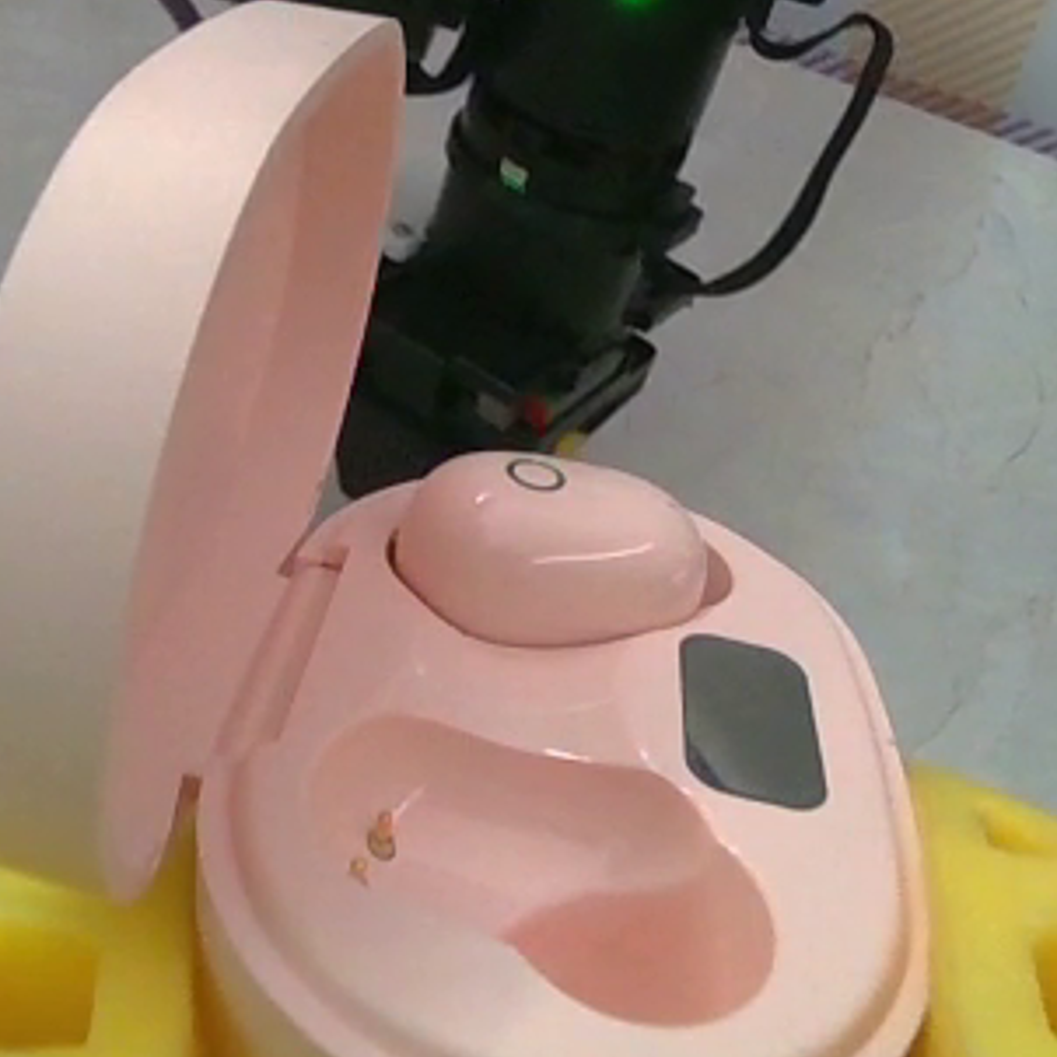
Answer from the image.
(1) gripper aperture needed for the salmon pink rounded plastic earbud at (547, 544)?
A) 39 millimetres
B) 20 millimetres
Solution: B)
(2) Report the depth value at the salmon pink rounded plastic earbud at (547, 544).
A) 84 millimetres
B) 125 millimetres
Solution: A)
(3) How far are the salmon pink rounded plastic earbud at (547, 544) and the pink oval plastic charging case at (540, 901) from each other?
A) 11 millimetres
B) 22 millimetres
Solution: B)
